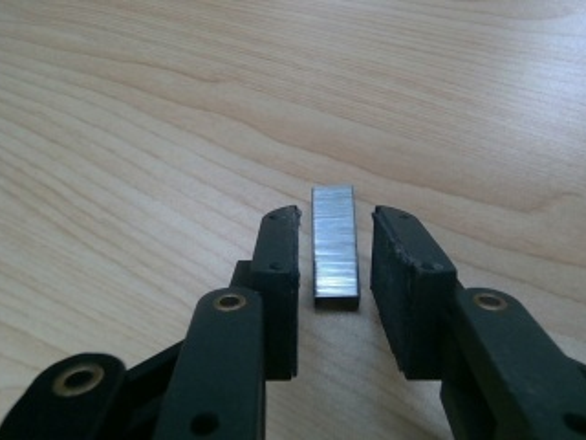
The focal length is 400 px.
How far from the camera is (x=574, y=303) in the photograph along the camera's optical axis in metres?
0.104

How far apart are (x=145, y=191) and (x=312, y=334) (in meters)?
0.078

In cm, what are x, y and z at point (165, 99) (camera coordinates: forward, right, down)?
(16.5, -5.2, -5.0)

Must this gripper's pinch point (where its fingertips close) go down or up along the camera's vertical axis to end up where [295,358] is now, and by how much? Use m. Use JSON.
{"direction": "down", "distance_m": 0.021}

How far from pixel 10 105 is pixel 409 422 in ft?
0.649

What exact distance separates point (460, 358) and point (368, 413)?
0.039m

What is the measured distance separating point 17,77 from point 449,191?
0.640ft

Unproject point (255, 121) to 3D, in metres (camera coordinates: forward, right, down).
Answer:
(0.153, -0.014, -0.037)

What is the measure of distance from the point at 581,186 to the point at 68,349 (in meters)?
0.162

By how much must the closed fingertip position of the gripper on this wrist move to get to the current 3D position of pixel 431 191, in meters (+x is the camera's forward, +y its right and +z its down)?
(0.015, 0.032, -0.016)

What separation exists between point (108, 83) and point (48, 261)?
8.5cm

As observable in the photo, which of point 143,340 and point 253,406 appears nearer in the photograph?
point 253,406

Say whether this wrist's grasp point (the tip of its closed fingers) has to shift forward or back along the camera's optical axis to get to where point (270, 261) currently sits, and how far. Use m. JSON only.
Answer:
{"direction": "back", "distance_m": 0.036}

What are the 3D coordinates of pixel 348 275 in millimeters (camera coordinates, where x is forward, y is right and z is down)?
(105, 15, 15)

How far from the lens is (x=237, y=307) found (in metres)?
0.068

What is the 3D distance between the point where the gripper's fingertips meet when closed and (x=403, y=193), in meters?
0.032

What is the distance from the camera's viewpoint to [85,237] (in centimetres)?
13.5

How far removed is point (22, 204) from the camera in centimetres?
14.5

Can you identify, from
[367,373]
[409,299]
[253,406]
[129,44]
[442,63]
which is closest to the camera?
[253,406]

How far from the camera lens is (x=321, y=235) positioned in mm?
99

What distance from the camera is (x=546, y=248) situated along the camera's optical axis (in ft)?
0.369

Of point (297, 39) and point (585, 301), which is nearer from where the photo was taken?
point (585, 301)

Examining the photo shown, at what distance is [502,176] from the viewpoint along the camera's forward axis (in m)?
0.126

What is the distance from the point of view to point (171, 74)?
6.82 inches

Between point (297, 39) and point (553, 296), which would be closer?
point (553, 296)

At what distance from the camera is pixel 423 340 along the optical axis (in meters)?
0.073

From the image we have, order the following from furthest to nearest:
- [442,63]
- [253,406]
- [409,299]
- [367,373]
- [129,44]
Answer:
[129,44] → [442,63] → [367,373] → [409,299] → [253,406]
